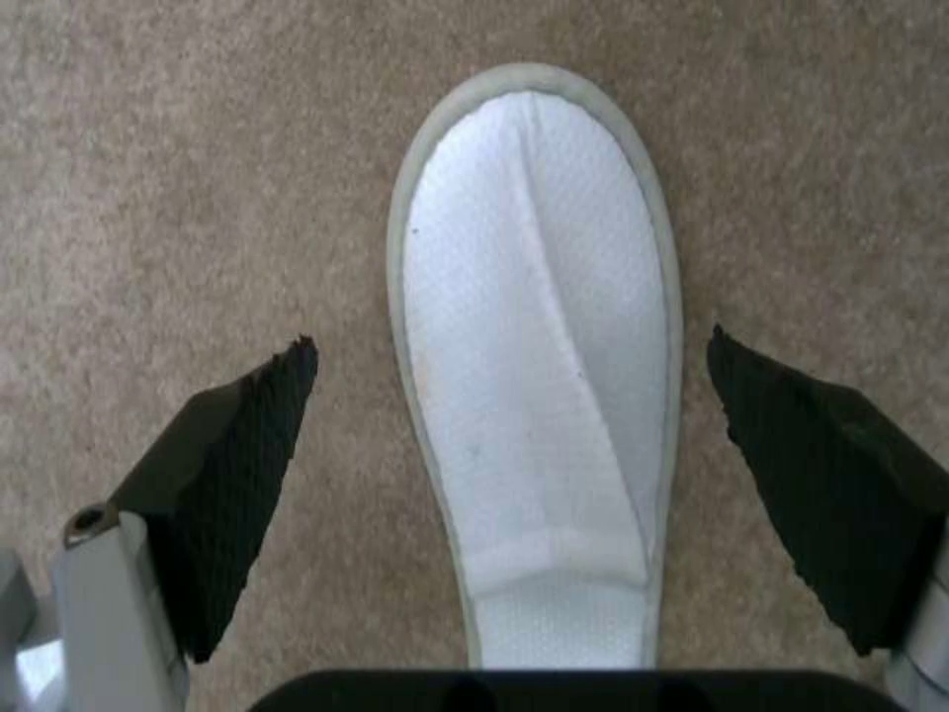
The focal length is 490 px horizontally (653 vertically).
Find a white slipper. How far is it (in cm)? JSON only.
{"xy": [535, 303], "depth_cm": 16.4}
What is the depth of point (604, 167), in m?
0.170
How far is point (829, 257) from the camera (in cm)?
18.8
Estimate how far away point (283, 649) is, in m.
0.267
